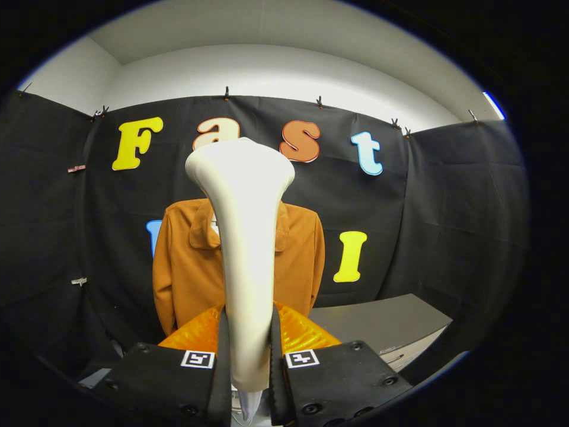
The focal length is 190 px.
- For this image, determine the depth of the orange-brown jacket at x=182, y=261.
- About 391 millimetres.
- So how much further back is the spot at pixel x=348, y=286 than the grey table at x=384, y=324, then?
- The spot at pixel x=348, y=286 is 489 millimetres farther back.
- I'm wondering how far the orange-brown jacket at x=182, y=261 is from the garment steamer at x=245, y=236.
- approx 365 millimetres
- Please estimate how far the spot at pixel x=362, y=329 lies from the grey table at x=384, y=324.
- About 88 millimetres, straight-line.
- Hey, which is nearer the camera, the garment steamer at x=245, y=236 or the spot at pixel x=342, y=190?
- I'd say the garment steamer at x=245, y=236.
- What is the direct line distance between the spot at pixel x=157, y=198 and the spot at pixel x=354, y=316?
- It's about 946 millimetres.
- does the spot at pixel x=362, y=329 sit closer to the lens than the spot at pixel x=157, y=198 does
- Yes.
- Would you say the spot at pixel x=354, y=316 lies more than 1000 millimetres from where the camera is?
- No.
